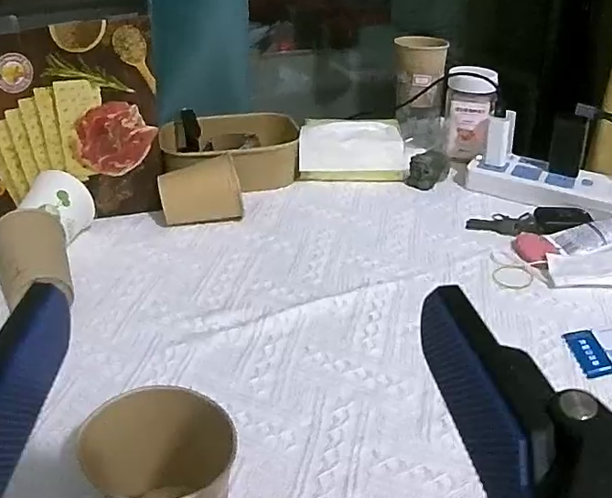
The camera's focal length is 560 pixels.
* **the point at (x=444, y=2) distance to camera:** 1227 mm.
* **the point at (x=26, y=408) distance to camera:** 88 mm.
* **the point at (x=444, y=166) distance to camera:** 680 mm.
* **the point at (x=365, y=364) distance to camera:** 423 mm.
